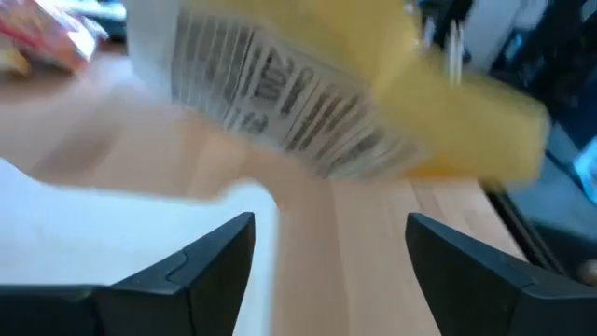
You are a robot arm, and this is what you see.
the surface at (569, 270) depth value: 277mm.
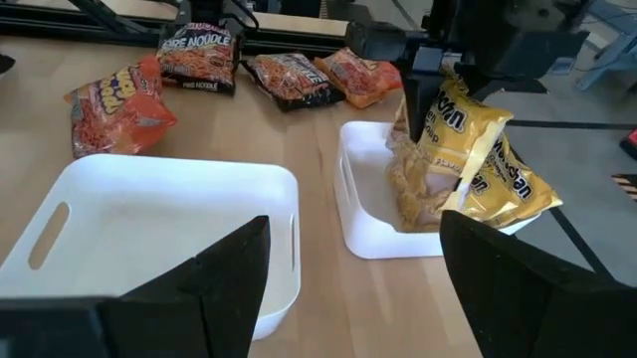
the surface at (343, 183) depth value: 341mm.
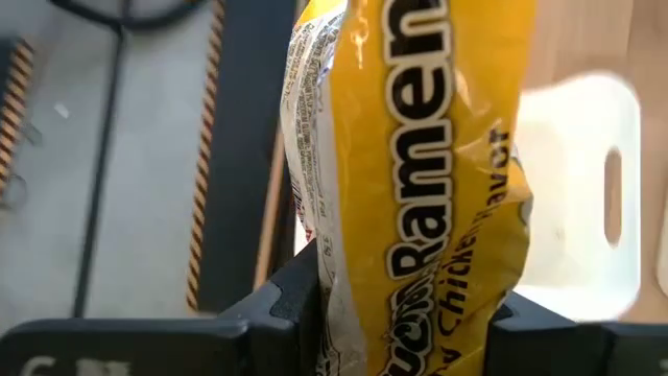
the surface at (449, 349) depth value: 69mm.
